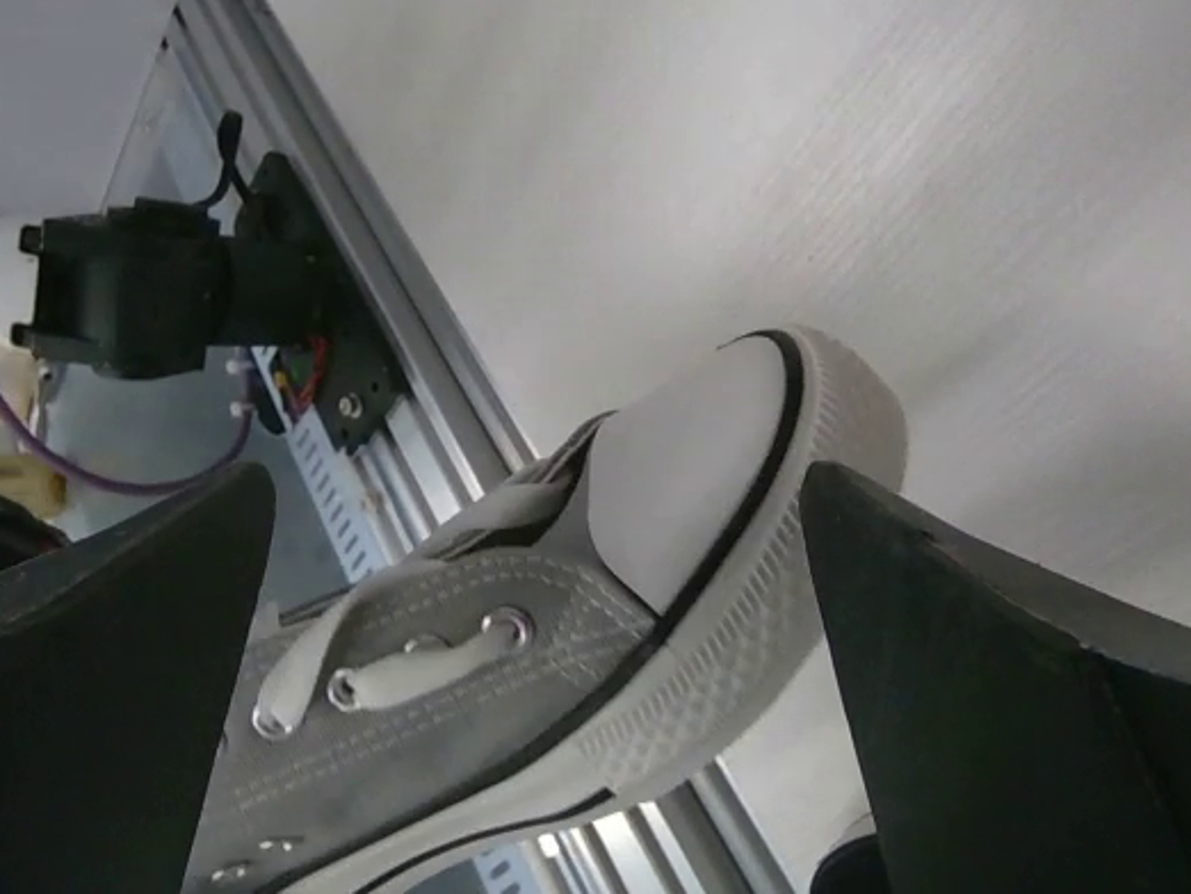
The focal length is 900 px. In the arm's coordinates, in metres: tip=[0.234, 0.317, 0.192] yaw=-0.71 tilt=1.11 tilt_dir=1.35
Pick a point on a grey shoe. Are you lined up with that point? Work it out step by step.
Grey shoe: at (601, 621)
Spot straight below the gripper: (646, 465)
Error right in the picture ≈ -0.001 m
Error up in the picture ≈ -0.028 m
Picture right, in the arm's axes = (cos(yaw), sin(yaw)) = (cos(-0.71), sin(-0.71)) = (0.758, -0.652)
Picture up, in the arm's axes = (-sin(yaw), cos(yaw)) = (0.652, 0.758)
Move = error right · picture right + error up · picture up = -0.001 · (0.758, -0.652) + (-0.028) · (0.652, 0.758) = (-0.019, -0.021) m
Goal = tip + move = (0.234, 0.317) + (-0.019, -0.021) = (0.215, 0.296) m
Length of the move = √((-0.019)² + (-0.021)²) = 0.028 m
Lined up (within 0.02 m)? 0.028 ≥ 0.02, so no
